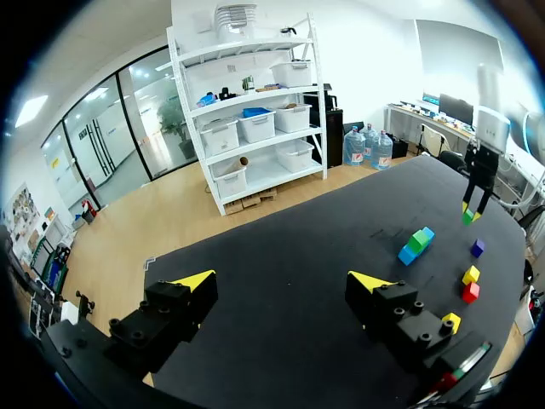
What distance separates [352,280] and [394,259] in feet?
0.923

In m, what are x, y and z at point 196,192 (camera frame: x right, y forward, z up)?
(-1.044, 2.042, 0.199)

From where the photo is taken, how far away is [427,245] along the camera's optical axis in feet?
0.971

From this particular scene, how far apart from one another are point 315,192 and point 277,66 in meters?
1.240

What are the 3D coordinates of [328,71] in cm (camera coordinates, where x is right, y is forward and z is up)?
(56.0, 160.8, 161.6)

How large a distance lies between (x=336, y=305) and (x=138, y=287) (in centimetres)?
161.9

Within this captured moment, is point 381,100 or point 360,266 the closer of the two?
point 360,266

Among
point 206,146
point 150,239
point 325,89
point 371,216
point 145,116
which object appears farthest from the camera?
point 145,116

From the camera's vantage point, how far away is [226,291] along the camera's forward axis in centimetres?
29.7

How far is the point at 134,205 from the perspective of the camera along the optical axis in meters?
2.059

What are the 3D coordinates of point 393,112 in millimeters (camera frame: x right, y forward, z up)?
(1809, 2145, 1538)

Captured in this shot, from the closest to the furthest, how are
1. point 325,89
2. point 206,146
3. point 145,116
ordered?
point 206,146 < point 325,89 < point 145,116

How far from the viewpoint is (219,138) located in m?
1.248

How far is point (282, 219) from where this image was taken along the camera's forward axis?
430mm

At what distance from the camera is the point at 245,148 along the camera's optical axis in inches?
53.43

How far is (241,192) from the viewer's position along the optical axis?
160.0 cm

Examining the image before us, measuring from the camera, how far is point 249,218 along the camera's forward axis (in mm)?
1567

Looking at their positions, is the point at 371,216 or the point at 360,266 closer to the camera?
the point at 360,266

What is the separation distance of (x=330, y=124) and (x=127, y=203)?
3210 millimetres

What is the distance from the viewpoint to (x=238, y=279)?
12.42 inches

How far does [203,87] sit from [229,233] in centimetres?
160.5

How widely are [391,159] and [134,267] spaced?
322.1cm

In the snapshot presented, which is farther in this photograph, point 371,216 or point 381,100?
point 381,100
